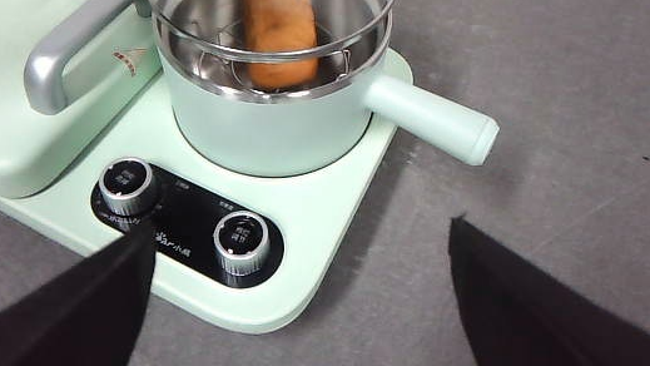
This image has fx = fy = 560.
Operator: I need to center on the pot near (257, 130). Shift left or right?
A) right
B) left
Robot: B
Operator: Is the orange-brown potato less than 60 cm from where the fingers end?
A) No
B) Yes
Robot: B
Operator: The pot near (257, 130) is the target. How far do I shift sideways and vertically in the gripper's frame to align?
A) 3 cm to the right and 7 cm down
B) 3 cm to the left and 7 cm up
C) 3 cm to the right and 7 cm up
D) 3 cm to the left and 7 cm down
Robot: D
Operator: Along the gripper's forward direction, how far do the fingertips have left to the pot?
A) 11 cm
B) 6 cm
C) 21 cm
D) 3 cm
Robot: C
